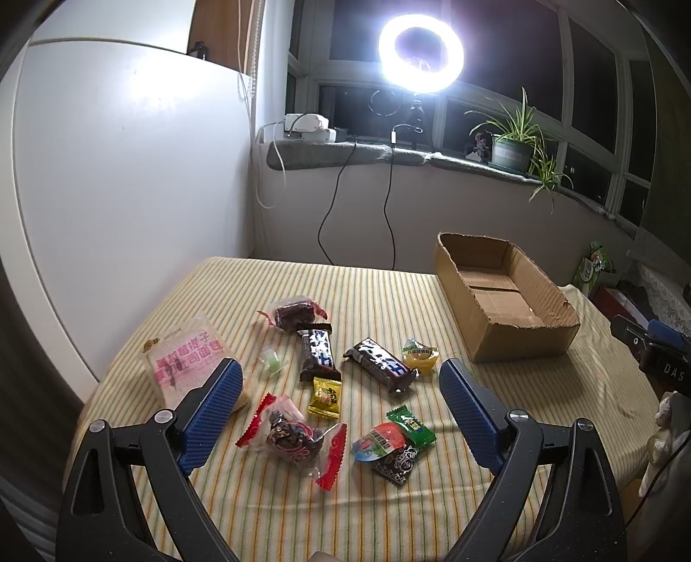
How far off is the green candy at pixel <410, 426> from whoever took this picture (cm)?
20.1
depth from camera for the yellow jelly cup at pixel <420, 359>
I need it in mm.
267
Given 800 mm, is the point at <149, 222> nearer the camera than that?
Yes.
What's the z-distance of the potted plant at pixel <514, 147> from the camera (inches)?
23.4
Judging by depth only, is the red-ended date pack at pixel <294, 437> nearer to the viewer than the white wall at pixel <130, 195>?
Yes.
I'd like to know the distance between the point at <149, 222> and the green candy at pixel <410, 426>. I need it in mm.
422
